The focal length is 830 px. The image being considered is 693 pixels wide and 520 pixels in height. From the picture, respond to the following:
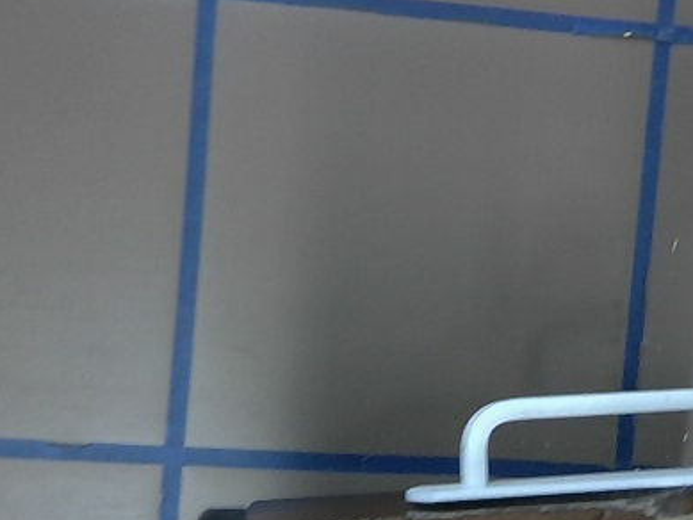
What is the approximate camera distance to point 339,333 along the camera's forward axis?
0.44 m

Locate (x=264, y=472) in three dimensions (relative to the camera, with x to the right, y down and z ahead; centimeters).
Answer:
(-4.3, 11.2, 43.8)

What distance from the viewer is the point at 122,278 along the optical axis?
442mm

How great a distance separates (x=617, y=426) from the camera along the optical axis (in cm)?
43.9

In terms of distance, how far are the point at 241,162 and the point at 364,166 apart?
63 millimetres

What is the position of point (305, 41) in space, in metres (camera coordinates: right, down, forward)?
(-0.021, -0.113, 0.446)

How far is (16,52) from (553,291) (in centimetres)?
30.1

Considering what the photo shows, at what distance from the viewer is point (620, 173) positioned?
44.3 centimetres

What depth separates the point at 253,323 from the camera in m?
0.44

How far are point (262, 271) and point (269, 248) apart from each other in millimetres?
13

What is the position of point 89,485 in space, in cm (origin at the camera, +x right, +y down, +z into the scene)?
(-13.1, 11.6, 43.8)

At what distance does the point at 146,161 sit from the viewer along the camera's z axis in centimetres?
44.4

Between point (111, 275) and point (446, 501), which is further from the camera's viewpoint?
point (111, 275)

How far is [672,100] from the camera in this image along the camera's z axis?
444 mm

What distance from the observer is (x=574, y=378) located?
17.31 inches

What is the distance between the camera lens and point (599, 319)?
0.44 m

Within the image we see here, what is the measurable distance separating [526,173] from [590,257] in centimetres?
5.7

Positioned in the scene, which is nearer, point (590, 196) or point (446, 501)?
point (446, 501)

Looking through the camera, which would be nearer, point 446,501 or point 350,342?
point 446,501

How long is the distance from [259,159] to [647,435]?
25.6cm
